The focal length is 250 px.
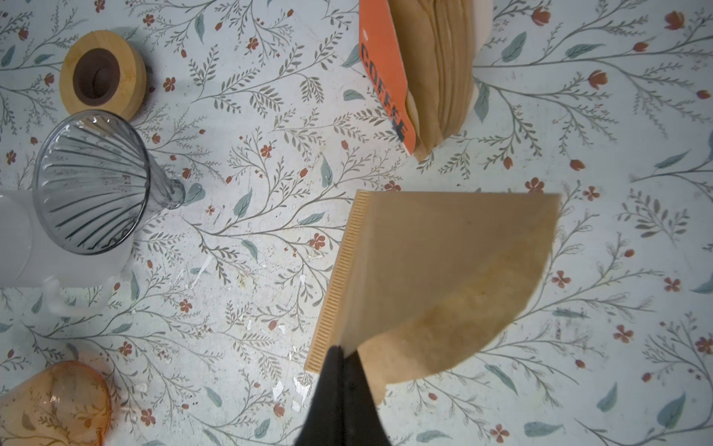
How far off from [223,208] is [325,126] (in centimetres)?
13.8

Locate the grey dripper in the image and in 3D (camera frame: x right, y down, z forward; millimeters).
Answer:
[90,181], at (-237, -31, 232)

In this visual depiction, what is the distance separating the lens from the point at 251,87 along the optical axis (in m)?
0.275

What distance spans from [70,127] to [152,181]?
86 millimetres

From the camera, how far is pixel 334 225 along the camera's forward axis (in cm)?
25.6

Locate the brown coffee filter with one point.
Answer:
[444, 278]

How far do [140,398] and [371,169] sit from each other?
1.147 ft

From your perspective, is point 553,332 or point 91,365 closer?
point 553,332

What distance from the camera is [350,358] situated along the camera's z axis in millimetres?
84

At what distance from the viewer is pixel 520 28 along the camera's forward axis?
0.236 m

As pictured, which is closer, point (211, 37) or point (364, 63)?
point (364, 63)

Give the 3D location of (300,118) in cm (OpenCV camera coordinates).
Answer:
(-4.7, -9.8, 26.5)

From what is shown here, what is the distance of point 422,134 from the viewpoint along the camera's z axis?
210 millimetres

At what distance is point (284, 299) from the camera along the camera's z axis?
10.25 inches

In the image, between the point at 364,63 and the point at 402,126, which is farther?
the point at 364,63

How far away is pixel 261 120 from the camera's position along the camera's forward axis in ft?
0.892

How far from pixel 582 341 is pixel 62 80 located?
0.584 meters

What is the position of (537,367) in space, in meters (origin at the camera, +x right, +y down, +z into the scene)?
(0.173, 0.126, 0.223)

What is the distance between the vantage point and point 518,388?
22.5 centimetres
